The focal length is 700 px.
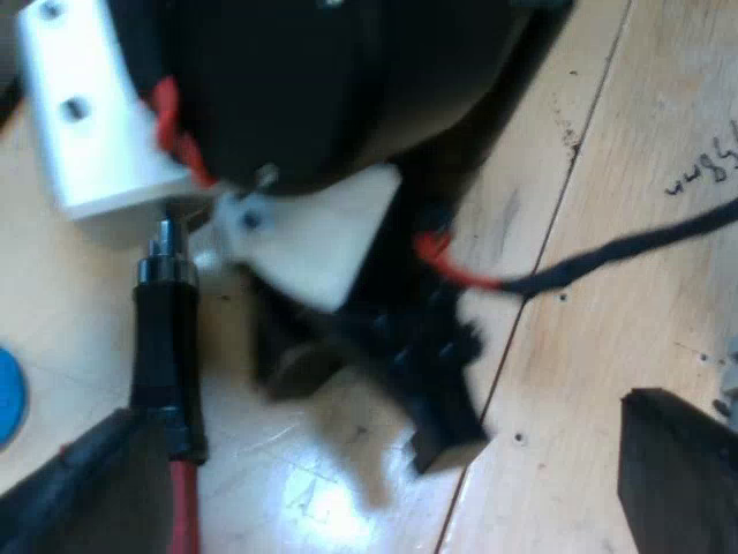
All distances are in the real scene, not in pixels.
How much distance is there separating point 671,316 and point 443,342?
0.17m

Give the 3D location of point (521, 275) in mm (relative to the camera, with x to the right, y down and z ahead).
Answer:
(67, -9, 328)

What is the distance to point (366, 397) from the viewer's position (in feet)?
0.98

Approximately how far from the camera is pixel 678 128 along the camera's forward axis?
1.212ft

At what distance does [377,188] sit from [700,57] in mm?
289

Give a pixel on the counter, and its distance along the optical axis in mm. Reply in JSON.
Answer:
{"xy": [646, 346], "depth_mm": 323}

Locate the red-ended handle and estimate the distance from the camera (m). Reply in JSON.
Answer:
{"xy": [164, 339], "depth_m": 0.272}

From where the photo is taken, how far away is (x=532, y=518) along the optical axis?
29.0 cm

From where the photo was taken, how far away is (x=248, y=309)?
12.01 inches

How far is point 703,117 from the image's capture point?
374 millimetres

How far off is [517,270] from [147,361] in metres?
0.17

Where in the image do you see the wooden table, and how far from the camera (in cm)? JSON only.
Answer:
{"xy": [620, 226], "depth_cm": 34.4}

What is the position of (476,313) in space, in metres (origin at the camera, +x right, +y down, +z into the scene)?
(0.045, 0.009, 0.319)

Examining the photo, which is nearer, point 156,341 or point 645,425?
point 645,425

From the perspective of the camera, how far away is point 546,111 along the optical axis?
363 mm

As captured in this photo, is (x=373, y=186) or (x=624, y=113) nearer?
(x=373, y=186)

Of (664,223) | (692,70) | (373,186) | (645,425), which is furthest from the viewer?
(692,70)

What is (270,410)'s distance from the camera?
0.29 m

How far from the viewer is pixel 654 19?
39.4cm

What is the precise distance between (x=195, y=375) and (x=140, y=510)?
17.5 centimetres
